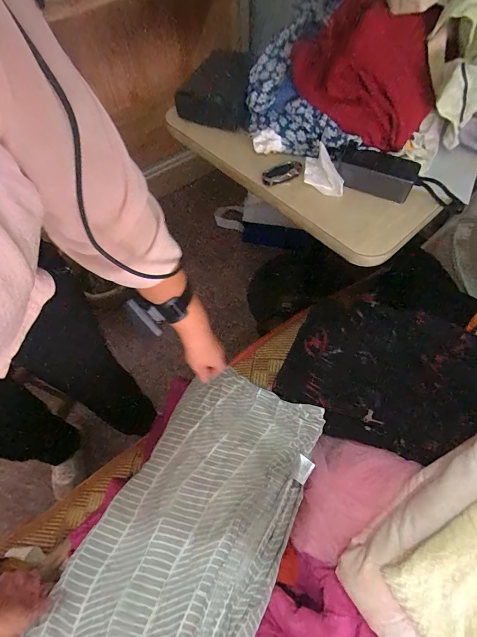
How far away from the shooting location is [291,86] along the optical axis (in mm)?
637

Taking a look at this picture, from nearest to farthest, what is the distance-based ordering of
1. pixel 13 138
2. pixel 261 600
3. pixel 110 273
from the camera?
pixel 13 138 < pixel 110 273 < pixel 261 600

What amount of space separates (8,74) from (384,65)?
663mm

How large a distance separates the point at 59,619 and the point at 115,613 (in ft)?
0.264

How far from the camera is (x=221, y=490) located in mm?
549

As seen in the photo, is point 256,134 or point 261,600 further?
point 256,134

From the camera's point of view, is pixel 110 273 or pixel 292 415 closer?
pixel 110 273

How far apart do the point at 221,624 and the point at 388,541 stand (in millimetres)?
261

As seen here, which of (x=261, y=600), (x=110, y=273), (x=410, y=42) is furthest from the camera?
(x=410, y=42)

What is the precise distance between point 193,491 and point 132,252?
0.402 meters

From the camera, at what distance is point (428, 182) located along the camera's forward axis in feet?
1.958

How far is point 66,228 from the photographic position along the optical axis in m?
0.345

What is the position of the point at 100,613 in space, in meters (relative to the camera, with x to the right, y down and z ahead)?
(-0.202, 0.430, 0.476)

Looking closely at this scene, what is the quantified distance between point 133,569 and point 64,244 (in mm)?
489

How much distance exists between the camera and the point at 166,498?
21.95 inches

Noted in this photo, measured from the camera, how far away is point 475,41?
1.714 feet

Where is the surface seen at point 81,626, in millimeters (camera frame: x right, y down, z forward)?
(-225, 441, 467)

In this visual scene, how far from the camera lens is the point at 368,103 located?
2.010 ft

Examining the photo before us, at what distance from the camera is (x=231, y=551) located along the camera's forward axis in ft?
1.658

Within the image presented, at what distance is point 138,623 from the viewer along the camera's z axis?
47.1cm

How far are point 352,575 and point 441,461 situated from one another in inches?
7.76

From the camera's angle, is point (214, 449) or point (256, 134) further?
point (256, 134)

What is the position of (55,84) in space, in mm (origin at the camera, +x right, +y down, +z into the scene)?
(-127, -161, 236)
